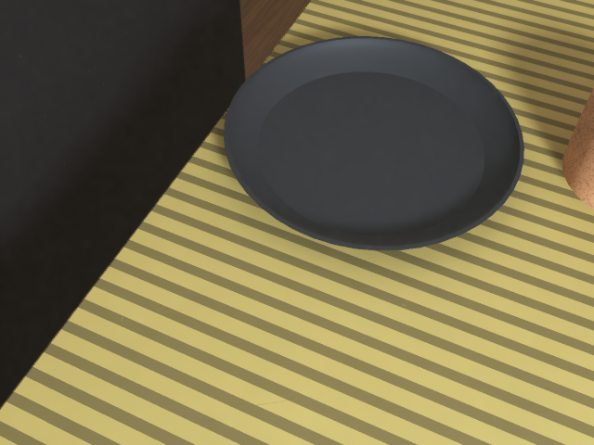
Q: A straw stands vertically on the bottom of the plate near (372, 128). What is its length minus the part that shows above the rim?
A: Roughly 0.018 metres
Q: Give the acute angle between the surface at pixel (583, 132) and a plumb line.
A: Roughly 0 degrees
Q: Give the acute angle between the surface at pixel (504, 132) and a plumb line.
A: Roughly 49 degrees
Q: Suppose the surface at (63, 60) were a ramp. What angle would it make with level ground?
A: Roughly 90 degrees
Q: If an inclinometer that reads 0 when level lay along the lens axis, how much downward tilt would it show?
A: Roughly 53 degrees
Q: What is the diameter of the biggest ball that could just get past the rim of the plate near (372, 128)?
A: Roughly 0.214 metres
